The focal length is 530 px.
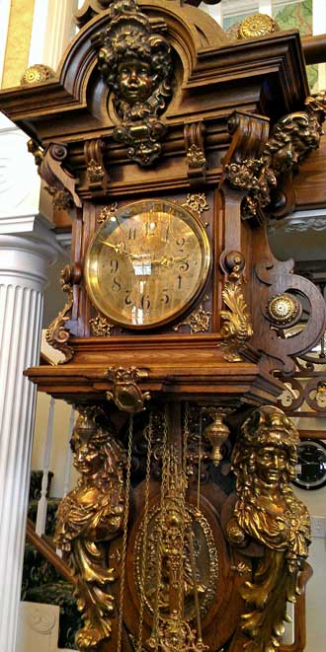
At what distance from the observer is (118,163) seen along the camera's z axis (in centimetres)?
108

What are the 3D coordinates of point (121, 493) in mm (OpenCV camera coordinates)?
(-85, 339, 1062)

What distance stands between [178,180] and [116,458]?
1.86ft

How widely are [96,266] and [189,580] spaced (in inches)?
24.9

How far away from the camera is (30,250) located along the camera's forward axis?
1415 mm

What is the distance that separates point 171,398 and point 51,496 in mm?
2290

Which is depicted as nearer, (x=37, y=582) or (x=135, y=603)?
(x=135, y=603)

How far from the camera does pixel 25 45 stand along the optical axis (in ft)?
5.09

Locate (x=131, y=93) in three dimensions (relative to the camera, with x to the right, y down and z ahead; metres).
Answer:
(-0.06, -0.44, 1.00)

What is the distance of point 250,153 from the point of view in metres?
0.94

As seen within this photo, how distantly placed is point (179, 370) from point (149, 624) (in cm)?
53

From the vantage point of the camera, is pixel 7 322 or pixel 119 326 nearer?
pixel 119 326

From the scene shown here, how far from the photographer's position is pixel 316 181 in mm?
1167

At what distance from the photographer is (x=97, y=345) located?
1.01 m

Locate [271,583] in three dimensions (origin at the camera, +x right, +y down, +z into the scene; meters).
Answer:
(0.19, 0.46, 0.95)

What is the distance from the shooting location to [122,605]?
3.47 ft

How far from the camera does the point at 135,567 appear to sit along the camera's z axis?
1050mm

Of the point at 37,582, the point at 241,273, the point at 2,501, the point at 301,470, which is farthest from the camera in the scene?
the point at 301,470

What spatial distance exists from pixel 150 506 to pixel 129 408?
266 mm

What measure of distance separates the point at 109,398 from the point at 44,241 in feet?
2.10

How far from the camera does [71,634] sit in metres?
1.67

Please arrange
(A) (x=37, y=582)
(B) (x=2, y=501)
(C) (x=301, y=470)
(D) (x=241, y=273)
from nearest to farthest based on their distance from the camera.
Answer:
(D) (x=241, y=273) → (B) (x=2, y=501) → (A) (x=37, y=582) → (C) (x=301, y=470)

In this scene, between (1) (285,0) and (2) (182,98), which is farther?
(1) (285,0)
